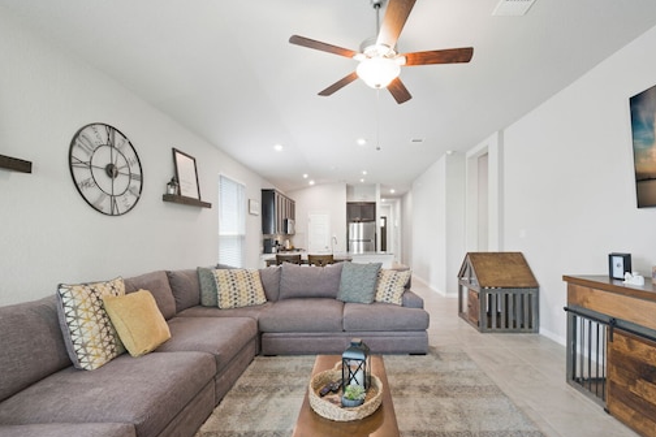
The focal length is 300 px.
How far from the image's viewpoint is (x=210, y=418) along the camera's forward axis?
2021mm

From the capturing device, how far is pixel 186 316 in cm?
303

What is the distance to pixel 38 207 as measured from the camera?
7.33 ft

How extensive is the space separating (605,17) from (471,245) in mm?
4203

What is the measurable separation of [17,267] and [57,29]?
163 cm

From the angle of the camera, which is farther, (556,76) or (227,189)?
(227,189)

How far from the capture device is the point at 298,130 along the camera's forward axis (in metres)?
4.47

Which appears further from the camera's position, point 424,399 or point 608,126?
point 608,126

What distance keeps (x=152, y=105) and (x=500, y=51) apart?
3509 mm

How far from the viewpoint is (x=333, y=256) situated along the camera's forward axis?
642cm

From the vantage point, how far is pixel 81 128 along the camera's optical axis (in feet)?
8.54

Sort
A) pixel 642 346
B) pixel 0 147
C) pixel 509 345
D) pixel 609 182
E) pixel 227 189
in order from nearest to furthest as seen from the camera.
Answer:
pixel 642 346, pixel 0 147, pixel 609 182, pixel 509 345, pixel 227 189

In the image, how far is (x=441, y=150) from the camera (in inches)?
214

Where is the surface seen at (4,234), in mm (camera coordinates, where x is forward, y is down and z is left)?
(2015, 112, 1967)

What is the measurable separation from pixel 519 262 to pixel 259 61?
3.88 m

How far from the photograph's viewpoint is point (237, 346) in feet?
8.06

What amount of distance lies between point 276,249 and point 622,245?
618 cm

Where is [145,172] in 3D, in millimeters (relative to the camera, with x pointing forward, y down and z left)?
(3366, -470, 1901)

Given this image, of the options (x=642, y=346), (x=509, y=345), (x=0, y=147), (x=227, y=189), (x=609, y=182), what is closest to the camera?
(x=642, y=346)

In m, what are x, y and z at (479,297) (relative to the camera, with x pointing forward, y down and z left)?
(3.63, 1.03, -1.98)

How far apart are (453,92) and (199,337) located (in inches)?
133

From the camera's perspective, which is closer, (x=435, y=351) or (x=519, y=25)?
(x=519, y=25)

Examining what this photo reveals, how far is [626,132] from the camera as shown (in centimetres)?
233
